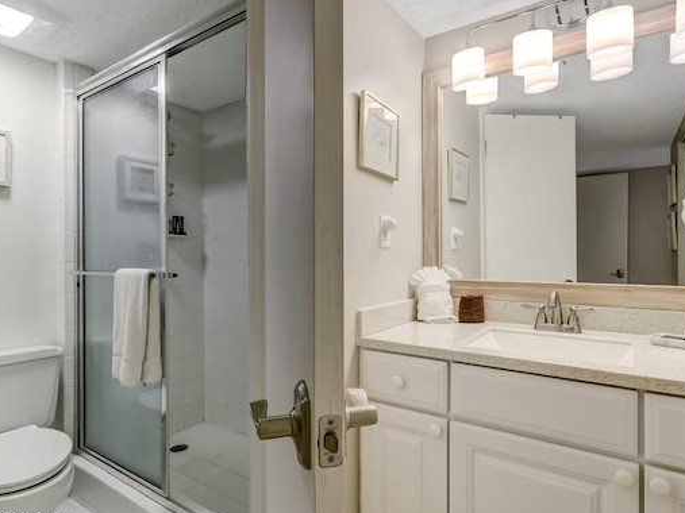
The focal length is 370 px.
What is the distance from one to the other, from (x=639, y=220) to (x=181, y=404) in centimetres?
267

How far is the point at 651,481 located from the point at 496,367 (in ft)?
1.35

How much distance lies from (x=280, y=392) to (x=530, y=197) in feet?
4.87

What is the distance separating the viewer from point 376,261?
1.47 metres

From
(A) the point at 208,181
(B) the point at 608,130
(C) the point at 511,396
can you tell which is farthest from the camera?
(A) the point at 208,181

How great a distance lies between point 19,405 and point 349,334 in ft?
4.90

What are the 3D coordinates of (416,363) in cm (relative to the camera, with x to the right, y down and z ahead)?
(25, 35, 122)

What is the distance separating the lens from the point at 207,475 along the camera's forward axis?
6.57ft

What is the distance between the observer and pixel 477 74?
161cm

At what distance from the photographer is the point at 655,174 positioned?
1379 millimetres

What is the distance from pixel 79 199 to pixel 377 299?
1594 millimetres

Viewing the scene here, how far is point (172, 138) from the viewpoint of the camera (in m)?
2.08

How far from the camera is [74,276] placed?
1.92m

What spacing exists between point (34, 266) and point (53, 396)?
0.60 metres

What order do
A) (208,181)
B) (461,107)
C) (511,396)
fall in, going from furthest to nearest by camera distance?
(208,181) > (461,107) > (511,396)

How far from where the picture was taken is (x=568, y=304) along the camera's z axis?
1.46 metres

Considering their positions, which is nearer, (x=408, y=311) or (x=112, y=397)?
(x=408, y=311)

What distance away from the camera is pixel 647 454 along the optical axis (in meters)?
0.86

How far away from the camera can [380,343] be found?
4.25 feet

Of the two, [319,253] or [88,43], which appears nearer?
[319,253]

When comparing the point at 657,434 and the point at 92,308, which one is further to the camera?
the point at 92,308

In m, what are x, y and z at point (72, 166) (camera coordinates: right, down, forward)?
(-1.31, -0.44, 1.87)

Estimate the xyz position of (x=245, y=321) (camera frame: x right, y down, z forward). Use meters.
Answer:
(-0.62, 0.42, 2.41)
